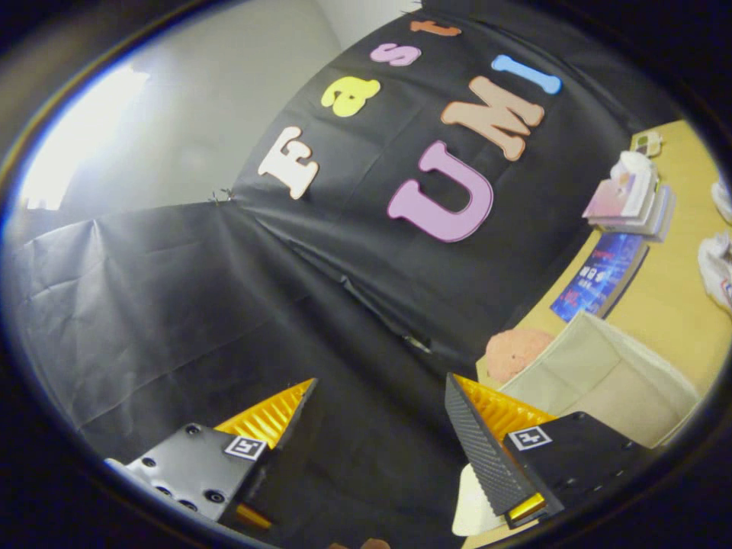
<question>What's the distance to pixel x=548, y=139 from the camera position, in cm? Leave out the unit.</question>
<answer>56.9</answer>
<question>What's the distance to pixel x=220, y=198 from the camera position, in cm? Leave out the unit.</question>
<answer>108.4</answer>
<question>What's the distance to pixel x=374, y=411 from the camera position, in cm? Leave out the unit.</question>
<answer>58.3</answer>
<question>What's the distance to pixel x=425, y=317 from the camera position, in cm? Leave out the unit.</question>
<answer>89.5</answer>
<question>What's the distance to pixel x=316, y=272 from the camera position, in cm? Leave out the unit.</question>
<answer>95.3</answer>
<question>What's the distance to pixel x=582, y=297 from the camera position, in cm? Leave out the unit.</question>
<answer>39.8</answer>
